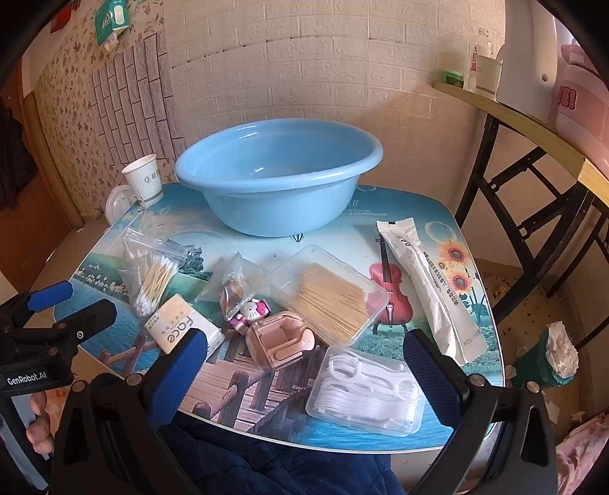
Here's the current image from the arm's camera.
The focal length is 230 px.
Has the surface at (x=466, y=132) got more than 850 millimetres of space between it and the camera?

No

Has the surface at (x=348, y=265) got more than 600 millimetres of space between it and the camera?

No

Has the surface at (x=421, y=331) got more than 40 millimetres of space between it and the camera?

Yes

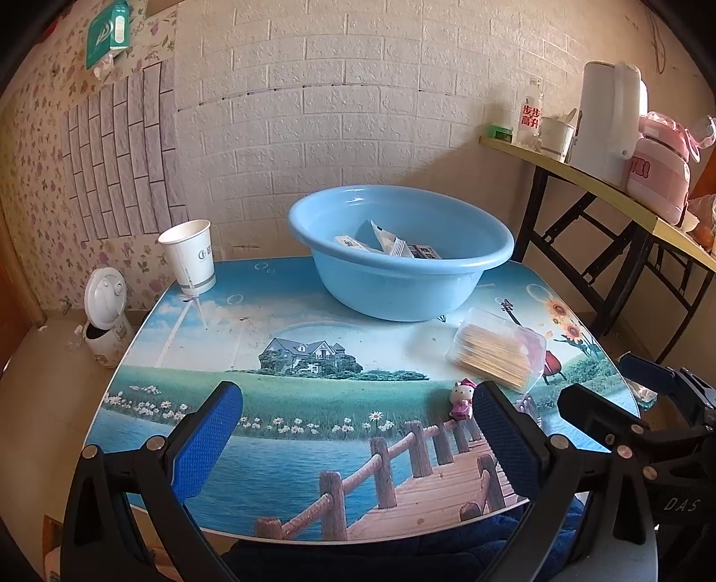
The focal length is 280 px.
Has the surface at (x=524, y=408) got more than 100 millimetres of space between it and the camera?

Yes

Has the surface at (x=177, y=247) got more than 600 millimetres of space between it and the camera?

No

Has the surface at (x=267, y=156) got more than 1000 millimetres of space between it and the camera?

No

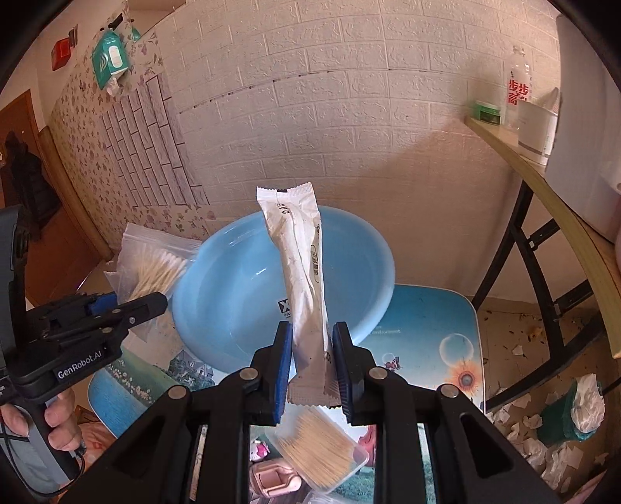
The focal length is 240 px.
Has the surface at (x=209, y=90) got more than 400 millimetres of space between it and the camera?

Yes

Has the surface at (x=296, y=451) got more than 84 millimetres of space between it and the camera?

Yes

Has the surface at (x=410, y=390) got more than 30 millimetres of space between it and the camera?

Yes

